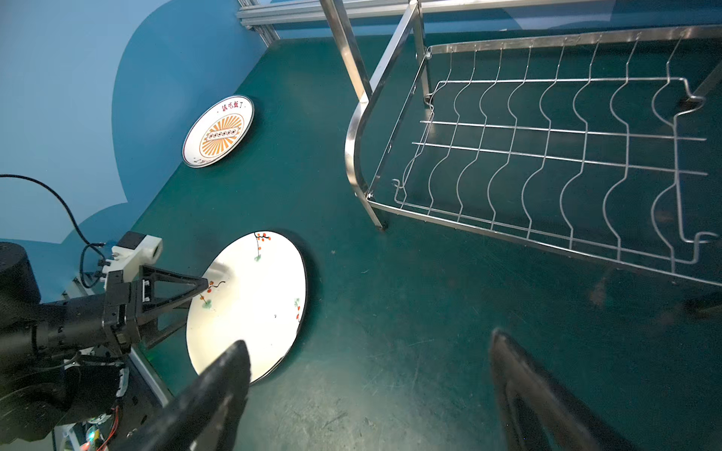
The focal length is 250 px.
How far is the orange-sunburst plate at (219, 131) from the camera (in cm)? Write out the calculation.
True size ≈ 19.8 cm
Edges: (186, 163), (250, 100)
Size in the image = √((250 − 186)² + (163 − 100)²) = 90 px
Depth = focal length × true size / size in the image = 250 × 19.8 / 90 = 55.0 cm
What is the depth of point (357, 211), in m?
0.386
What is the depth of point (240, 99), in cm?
61.6
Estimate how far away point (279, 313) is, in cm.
34.1
